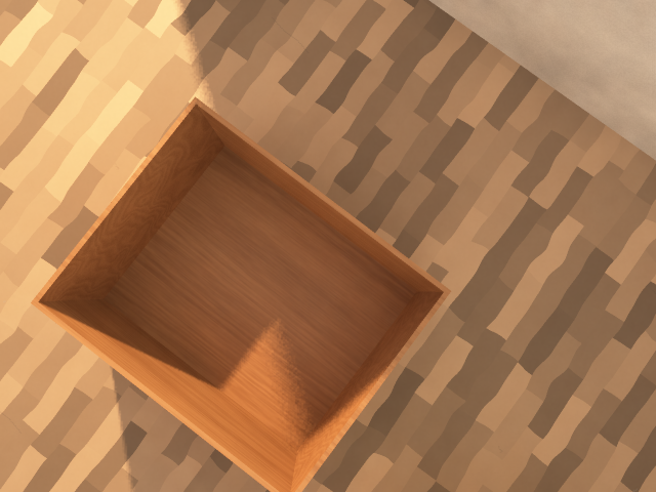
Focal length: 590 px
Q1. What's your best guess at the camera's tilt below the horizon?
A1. 86°

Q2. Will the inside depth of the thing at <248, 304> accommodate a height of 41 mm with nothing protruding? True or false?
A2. true

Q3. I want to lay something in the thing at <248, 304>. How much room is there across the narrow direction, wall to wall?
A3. 114 mm

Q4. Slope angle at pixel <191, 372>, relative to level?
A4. 89°

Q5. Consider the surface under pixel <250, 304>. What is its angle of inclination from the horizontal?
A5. 0°

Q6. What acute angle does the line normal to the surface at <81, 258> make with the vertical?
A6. 90°

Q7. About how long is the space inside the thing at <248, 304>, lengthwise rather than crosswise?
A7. 142 mm

